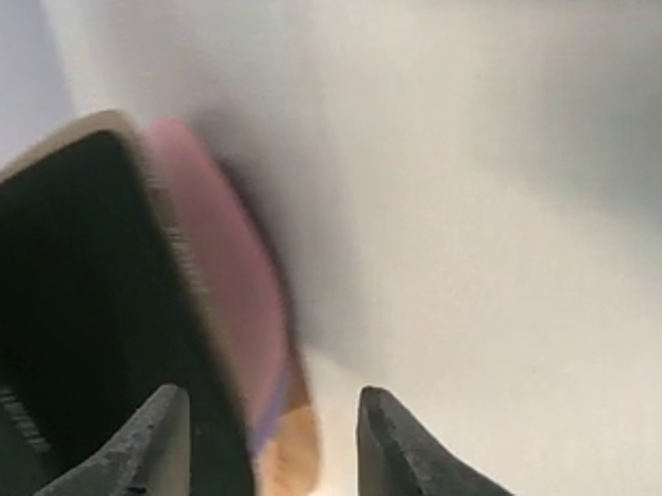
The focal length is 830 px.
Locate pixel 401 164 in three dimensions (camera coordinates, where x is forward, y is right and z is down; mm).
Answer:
(207, 17, -20)

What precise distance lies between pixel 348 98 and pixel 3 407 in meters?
0.120

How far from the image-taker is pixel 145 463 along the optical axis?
10.1 centimetres

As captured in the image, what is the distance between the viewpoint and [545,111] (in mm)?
155

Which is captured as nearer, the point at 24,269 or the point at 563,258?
the point at 563,258

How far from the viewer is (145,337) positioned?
0.229 meters

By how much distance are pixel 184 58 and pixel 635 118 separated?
9.28 inches

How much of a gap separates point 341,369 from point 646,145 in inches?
6.64

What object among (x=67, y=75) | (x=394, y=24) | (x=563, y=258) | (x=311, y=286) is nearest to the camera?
(x=563, y=258)

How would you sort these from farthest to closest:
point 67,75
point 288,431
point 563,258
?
1. point 67,75
2. point 288,431
3. point 563,258

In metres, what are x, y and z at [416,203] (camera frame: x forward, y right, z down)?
(0.206, 0.021, -0.011)

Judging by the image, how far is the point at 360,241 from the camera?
241 mm

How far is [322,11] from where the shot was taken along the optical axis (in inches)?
8.64

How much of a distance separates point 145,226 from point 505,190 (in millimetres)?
102

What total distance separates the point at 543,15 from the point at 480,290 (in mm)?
67

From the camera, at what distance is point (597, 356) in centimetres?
16.3

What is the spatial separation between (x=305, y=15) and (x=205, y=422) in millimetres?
117

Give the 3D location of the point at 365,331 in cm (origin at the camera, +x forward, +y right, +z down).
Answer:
(25.9, 1.0, 2.6)

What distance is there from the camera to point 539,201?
164mm

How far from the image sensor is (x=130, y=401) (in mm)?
231

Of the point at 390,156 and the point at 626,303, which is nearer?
the point at 626,303

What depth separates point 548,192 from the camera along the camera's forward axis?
0.529 ft

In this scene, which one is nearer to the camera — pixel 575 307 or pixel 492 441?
pixel 575 307
